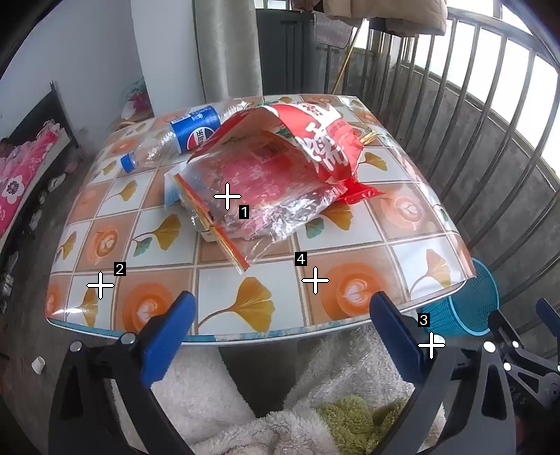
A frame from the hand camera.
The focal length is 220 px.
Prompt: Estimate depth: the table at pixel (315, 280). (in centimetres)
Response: around 19.4 cm

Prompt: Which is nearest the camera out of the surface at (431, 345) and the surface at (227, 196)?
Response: the surface at (431, 345)

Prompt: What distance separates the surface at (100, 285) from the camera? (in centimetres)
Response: around 17.9 cm

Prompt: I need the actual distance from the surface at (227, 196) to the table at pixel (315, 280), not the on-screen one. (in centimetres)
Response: around 11.1 cm

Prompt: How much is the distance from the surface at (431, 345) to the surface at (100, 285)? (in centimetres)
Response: around 29.3 cm

